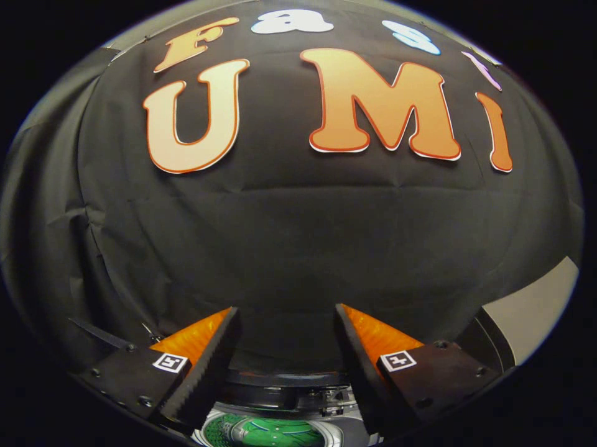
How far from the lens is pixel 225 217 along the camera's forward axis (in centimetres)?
45.5

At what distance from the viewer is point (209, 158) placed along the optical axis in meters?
0.41

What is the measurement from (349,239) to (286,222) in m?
0.15

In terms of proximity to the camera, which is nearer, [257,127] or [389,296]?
[257,127]

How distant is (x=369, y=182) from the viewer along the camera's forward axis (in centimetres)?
40.1

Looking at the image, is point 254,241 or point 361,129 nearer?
point 361,129

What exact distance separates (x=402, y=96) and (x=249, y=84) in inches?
13.65

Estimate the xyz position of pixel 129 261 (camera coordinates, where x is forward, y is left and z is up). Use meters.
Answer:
(0.500, 0.569, -0.139)

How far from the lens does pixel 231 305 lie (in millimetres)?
552

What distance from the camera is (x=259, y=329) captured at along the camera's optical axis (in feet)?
1.88

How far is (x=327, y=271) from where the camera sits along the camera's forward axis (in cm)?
47.8

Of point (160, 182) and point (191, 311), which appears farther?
point (191, 311)

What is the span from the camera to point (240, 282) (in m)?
0.52

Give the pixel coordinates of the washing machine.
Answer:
(284, 397)

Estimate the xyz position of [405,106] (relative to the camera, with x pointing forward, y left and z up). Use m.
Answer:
(0.336, -0.242, 0.303)

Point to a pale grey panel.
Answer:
(533, 310)

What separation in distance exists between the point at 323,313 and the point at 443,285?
14.81 inches

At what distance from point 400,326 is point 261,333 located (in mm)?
462

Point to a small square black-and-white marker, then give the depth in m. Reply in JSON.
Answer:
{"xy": [170, 362], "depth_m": 0.056}

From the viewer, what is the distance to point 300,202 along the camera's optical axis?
42.7 cm
